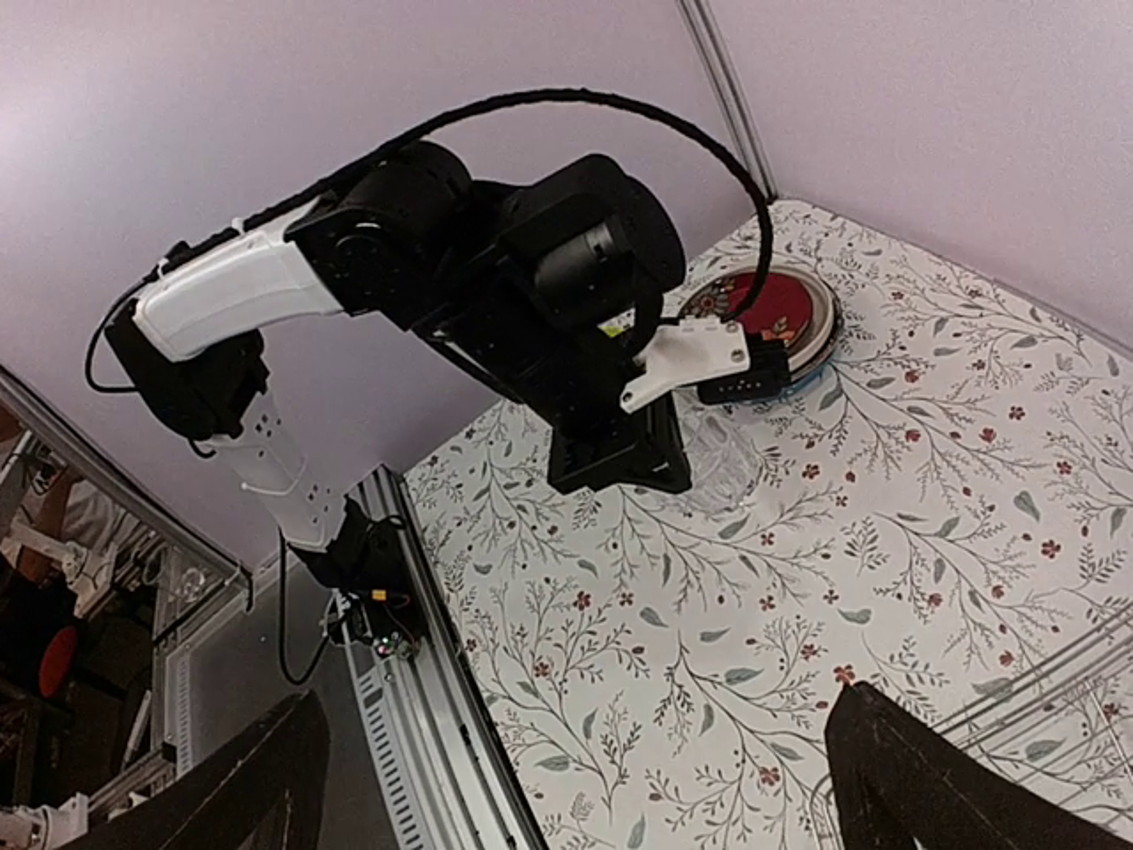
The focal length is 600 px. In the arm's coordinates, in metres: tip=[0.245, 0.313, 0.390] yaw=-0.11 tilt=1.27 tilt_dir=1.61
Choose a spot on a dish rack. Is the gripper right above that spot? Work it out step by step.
Dish rack: at (1048, 726)
Going straight down, the gripper lands at: (811, 837)
Offset right in the picture ≈ 0.187 m
Offset up in the picture ≈ 0.024 m
Picture right, in the arm's axes = (cos(yaw), sin(yaw)) = (cos(-0.11), sin(-0.11)) = (0.994, -0.110)
Picture up, in the arm's axes = (-sin(yaw), cos(yaw)) = (0.110, 0.994)
Move = offset right × picture right + offset up × picture up = 0.187 × (0.994, -0.110) + 0.024 × (0.110, 0.994) = (0.189, 0.003) m
Target = tip + move = (0.245, 0.313) + (0.189, 0.003) = (0.434, 0.316) m
Distance to move = √(0.189² + 0.003²) = 0.189 m
Lined up (within 0.02 m)? 0.189 ≥ 0.02, so no
